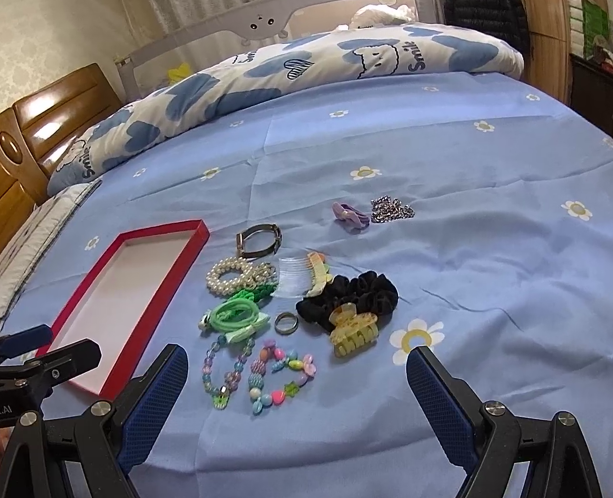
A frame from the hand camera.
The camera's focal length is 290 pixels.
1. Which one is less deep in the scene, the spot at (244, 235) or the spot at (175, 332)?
spot at (175, 332)
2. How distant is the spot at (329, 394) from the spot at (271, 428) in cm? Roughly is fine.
5
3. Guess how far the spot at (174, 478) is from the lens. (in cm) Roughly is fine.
16
